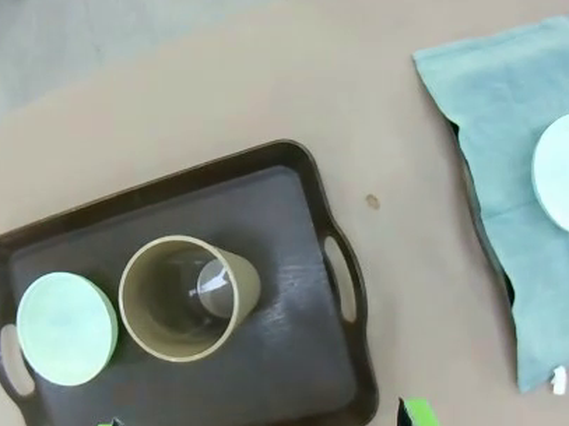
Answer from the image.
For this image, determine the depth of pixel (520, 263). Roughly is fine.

Roughly 47 centimeters from the viewpoint.

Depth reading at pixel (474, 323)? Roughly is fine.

49 centimeters.

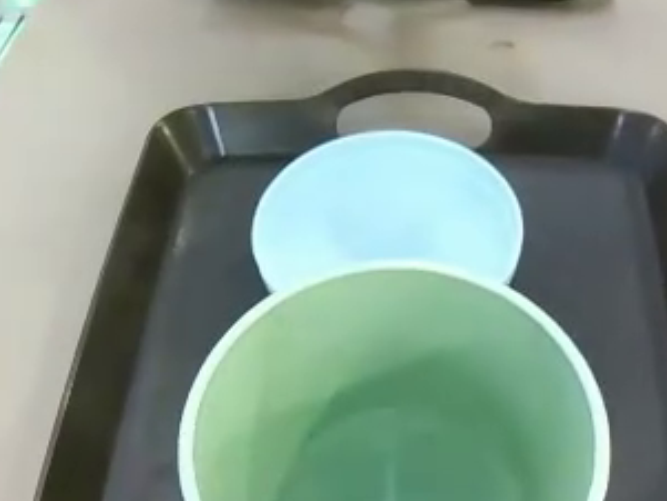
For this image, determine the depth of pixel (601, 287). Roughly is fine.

Roughly 37 centimeters from the viewpoint.

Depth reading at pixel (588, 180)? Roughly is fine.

41 centimeters.

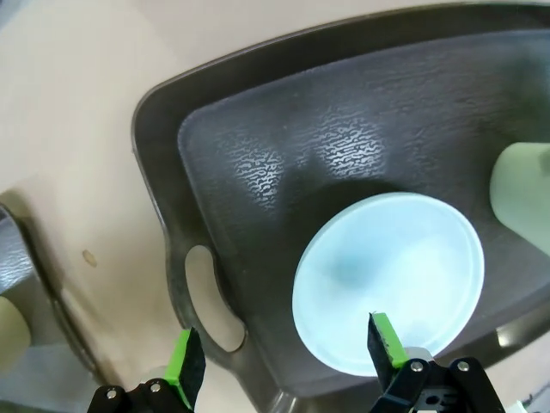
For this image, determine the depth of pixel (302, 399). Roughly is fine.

Roughly 24 centimeters from the viewpoint.

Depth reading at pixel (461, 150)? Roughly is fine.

19 centimeters.

